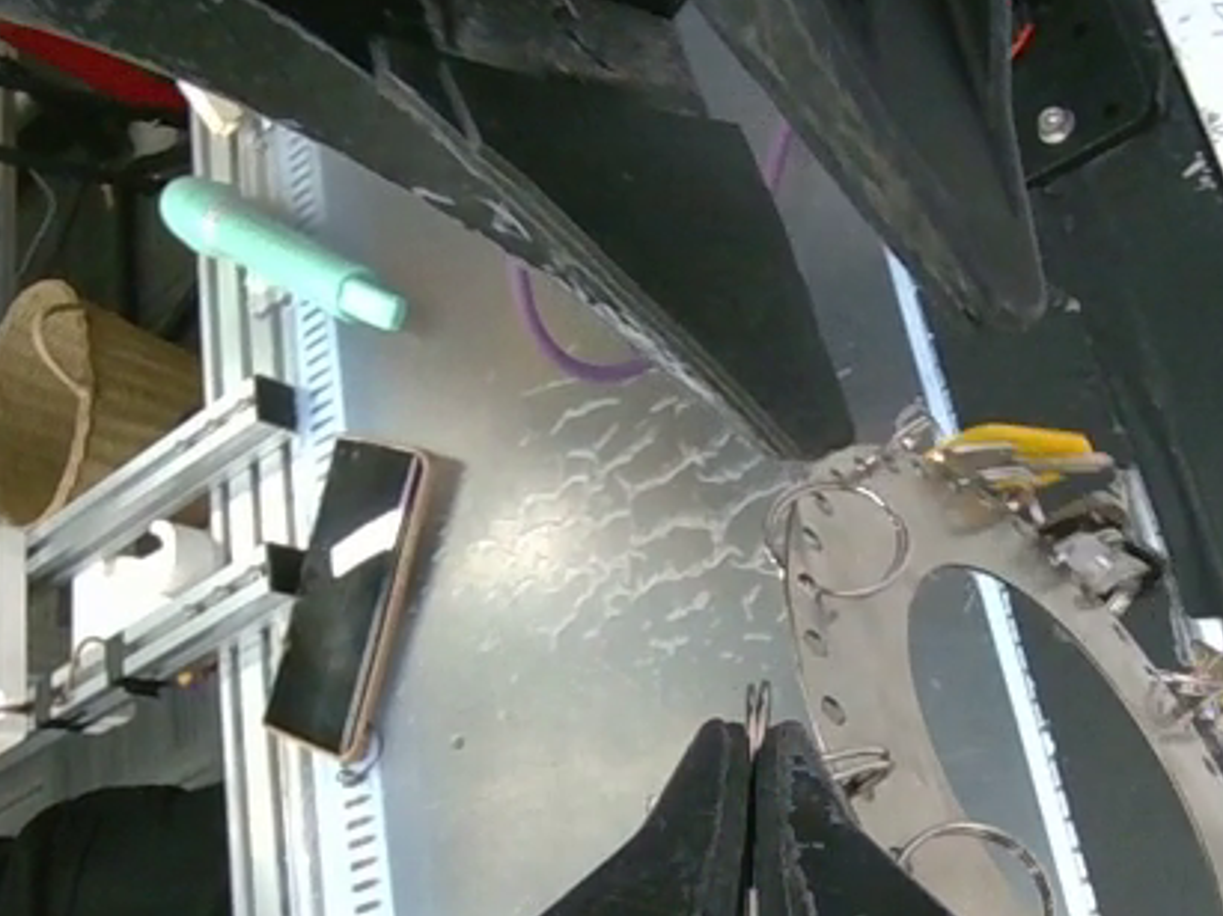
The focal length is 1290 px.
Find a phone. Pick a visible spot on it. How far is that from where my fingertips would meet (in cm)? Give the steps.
Where the fingertips would meet: at (755, 744), depth ≈ 14.9 cm
Phone: at (367, 527), depth ≈ 67.6 cm
Ahead = object depth - fingertip depth = 67.6 - 14.9 = 52.7 cm
Right of the fingertips ≈ -20.6 cm
Down from the fingertips ≈ -4.9 cm
Distance = sqrt(ahead^2 + right^2 + down^2) = sqrt(52.7^2 + (-20.6)^2 + (-4.9)^2) = 56.8 cm
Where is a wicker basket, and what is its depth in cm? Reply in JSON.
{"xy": [87, 385], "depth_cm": 192.2}
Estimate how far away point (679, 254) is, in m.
0.18
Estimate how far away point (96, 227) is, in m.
2.55
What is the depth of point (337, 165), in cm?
77.9
